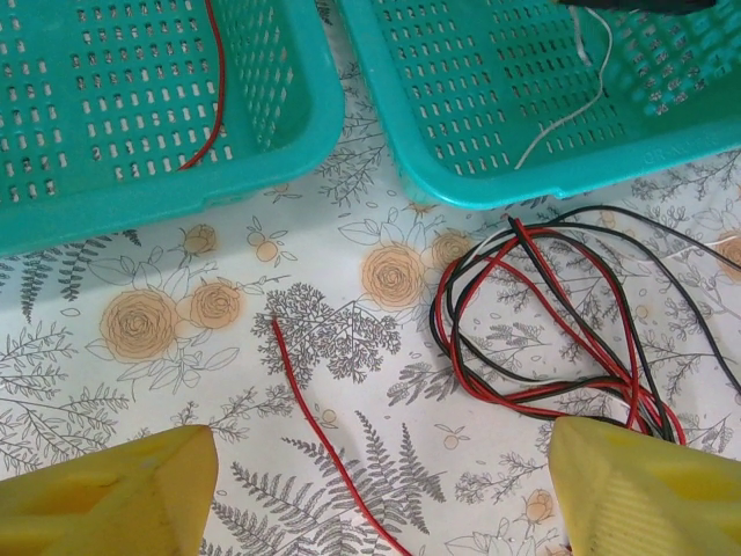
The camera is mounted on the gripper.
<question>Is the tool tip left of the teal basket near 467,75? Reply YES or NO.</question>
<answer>YES.</answer>
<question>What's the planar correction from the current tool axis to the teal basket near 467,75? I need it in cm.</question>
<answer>The gripper should go 6.2 centimetres right and 6.2 centimetres up.</answer>
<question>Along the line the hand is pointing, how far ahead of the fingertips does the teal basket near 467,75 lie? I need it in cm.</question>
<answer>27.7 centimetres ahead.</answer>
